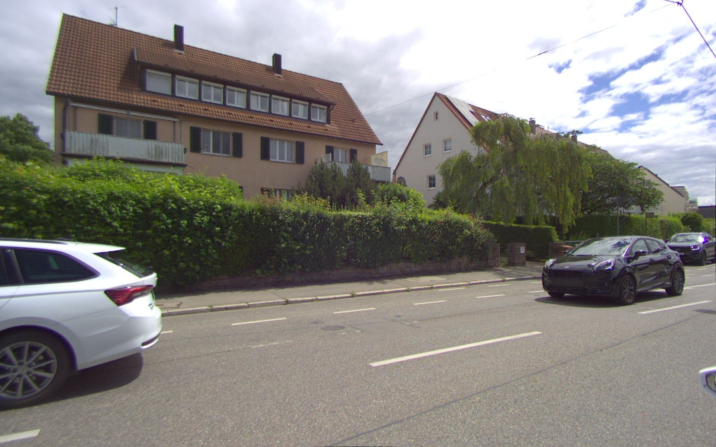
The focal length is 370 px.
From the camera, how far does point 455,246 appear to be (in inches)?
554

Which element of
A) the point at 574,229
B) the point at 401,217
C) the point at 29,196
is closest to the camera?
the point at 29,196

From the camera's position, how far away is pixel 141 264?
392 cm

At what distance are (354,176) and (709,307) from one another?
41.4ft

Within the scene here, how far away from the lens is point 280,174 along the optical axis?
21710 mm

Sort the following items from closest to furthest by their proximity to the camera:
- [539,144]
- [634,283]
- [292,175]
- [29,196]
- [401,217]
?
[29,196]
[634,283]
[401,217]
[539,144]
[292,175]

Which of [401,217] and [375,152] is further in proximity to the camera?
[375,152]

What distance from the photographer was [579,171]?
16003 mm

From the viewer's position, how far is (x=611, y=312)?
6.84m

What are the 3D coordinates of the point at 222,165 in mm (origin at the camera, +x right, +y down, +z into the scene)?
(-7478, -3150, 19913)

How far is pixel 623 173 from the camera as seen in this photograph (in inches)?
937

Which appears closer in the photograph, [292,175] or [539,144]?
[539,144]

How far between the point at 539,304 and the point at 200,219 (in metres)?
8.05

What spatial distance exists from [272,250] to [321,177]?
7221 millimetres

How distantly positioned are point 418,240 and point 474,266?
11.1ft

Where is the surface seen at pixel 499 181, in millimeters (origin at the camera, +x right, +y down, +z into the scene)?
(5963, -1831, 15715)

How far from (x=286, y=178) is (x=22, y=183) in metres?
14.8

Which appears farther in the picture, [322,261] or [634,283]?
[322,261]

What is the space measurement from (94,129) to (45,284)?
17.1m

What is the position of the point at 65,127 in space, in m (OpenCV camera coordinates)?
(-13.11, -4.19, 16.30)

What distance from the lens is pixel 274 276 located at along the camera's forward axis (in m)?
10.5

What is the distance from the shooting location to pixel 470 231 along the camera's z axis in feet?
48.1

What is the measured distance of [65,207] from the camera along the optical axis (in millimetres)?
7689
